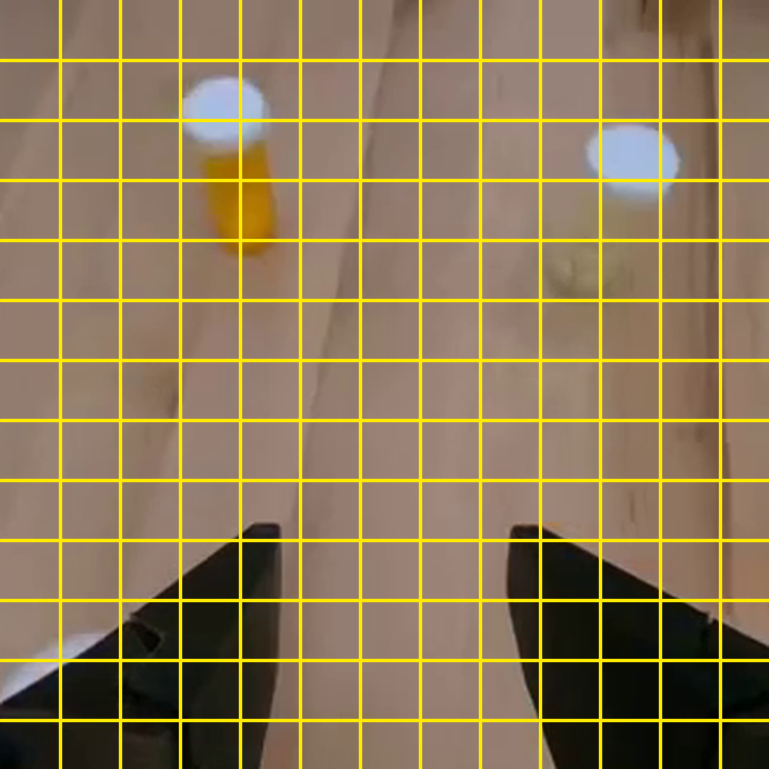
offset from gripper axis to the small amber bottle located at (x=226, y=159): left by 45 mm and up by 50 mm
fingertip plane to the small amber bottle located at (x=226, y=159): 157 mm
